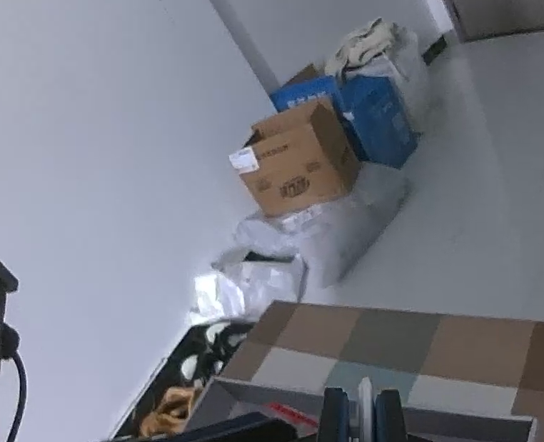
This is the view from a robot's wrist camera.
Would the white round badge at (365, 435) be farther from the viewpoint than pixel (485, 84)? Reply YES or NO. NO.
camera to pixel (435, 54) distance pls It's 2118 millimeters away.
What's the z-distance of pixel (375, 363) from the camera? It's roughly 265 millimeters from the lens.
which of pixel (273, 280) and pixel (457, 78) does the camera see from farther away Probably pixel (457, 78).
Compute the depth of pixel (247, 168) in camera coordinates. The depth is 1143 millimeters.
What's the spatial distance between pixel (435, 54) and pixel (485, 84)? Somewhere around 649 millimeters.
depth from camera for pixel (397, 191) Close to 1141 millimeters.
Quick check: how far is pixel (273, 280) from the white round badge at (365, 435)? Looks like 985 millimeters.
